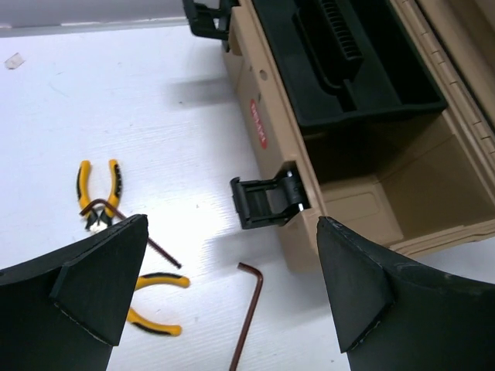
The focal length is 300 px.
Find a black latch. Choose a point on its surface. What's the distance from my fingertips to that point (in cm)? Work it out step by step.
Where the fingertips would meet: at (230, 222), depth: about 14.9 cm
Black latch: at (265, 202), depth: about 31.8 cm
Ahead = object depth - fingertip depth = 31.8 - 14.9 = 16.9 cm
Right of the fingertips: about 3.0 cm
Down from the fingertips: about -0.2 cm
Straight-line distance = sqrt(ahead^2 + right^2 + down^2) = sqrt(16.9^2 + 3.0^2 + (-0.2)^2) = 17.2 cm
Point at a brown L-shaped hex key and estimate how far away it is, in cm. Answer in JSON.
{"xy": [243, 267], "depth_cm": 41.3}
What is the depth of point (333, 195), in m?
0.480
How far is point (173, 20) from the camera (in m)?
0.560
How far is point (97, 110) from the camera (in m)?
0.465
